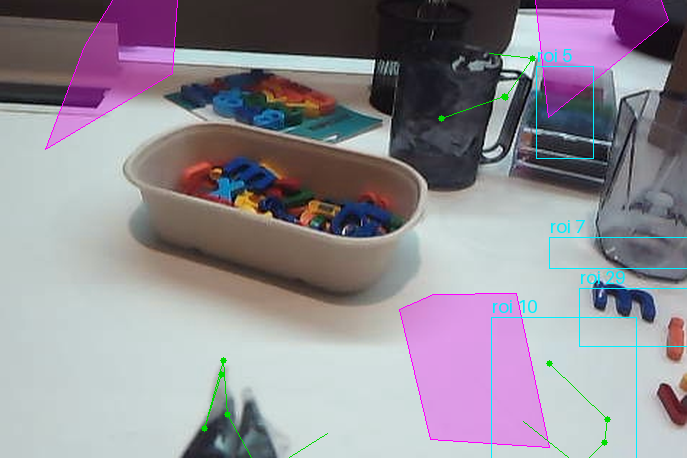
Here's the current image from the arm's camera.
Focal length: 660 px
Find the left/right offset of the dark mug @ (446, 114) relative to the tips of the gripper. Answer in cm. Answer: right: 11.1 centimetres
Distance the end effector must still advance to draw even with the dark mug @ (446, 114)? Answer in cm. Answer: approx. 37.0 centimetres
